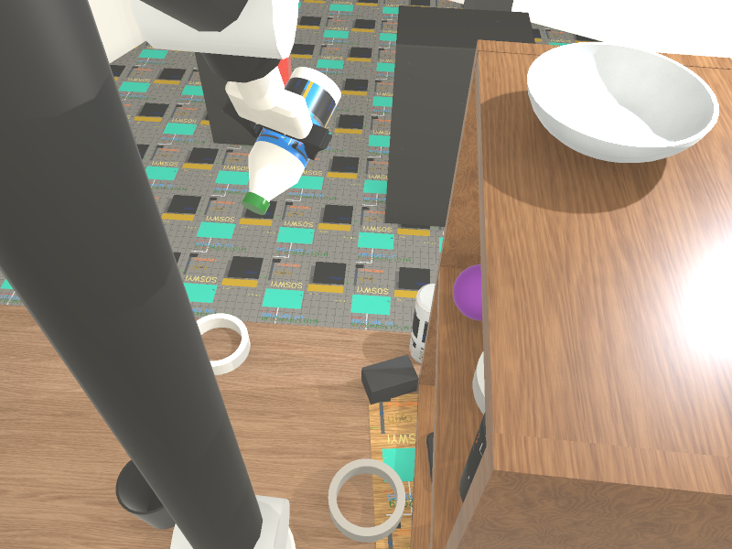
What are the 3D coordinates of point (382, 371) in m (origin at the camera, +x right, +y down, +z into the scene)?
(0.023, 0.136, 0.843)

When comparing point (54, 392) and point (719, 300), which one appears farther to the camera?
point (54, 392)

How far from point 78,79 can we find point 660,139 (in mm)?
342

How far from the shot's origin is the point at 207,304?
2040mm

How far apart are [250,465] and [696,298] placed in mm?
626

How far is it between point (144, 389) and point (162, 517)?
0.442 m

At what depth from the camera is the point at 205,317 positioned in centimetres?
91.2

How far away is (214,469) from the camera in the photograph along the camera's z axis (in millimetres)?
430

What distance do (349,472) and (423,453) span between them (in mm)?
101

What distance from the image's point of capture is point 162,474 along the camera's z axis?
404mm

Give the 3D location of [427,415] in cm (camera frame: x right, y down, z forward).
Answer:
(8.5, 19.4, 82.2)

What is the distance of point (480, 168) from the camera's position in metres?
0.384

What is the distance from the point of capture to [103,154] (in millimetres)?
223

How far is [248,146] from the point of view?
2.595 meters

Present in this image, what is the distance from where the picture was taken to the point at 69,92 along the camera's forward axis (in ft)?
0.654

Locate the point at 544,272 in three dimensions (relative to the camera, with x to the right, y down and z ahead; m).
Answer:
(0.095, -0.001, 0.319)

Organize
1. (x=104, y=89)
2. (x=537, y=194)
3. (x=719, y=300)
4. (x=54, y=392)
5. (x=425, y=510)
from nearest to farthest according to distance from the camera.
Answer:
(x=104, y=89), (x=719, y=300), (x=537, y=194), (x=425, y=510), (x=54, y=392)

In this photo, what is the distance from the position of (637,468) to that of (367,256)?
1.956 meters

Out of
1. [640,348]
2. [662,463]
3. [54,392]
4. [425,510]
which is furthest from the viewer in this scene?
[54,392]

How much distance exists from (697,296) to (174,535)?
1.723 ft

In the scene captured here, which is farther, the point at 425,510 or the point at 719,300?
the point at 425,510

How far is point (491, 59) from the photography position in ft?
1.498
